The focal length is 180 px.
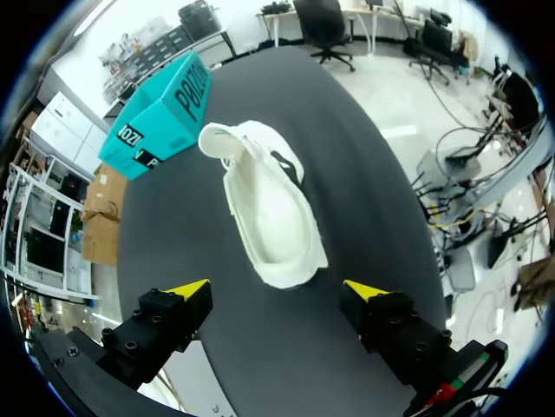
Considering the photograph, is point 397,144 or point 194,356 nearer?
point 194,356

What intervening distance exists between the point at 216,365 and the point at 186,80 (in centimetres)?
64.7

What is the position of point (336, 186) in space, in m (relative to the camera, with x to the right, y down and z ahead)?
(0.094, -0.043, 0.281)

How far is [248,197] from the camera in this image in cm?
21.1

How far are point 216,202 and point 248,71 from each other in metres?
0.506

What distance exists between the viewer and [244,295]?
0.841 feet

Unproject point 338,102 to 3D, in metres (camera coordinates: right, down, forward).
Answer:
(0.138, -0.251, 0.347)

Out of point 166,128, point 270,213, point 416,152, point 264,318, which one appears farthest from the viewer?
point 416,152

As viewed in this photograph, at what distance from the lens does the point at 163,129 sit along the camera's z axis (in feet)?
1.059

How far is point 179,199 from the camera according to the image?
13.87 inches

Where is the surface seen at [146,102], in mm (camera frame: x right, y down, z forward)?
(-544, -454, 504)

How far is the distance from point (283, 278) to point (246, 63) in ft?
2.478

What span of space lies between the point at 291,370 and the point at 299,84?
61.3cm

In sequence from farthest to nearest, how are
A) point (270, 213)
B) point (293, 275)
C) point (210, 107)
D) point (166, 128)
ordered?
point (210, 107), point (166, 128), point (270, 213), point (293, 275)

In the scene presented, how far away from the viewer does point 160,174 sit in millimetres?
402

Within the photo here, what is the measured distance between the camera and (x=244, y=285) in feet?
0.857

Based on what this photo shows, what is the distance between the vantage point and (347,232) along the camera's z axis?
0.253 metres

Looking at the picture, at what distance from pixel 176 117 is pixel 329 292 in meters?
0.437

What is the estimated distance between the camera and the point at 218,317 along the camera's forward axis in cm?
25.2

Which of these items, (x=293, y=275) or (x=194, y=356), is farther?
(x=194, y=356)

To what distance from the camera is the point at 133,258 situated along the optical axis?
0.338m

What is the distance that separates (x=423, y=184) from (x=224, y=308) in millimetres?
1132

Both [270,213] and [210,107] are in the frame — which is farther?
[210,107]
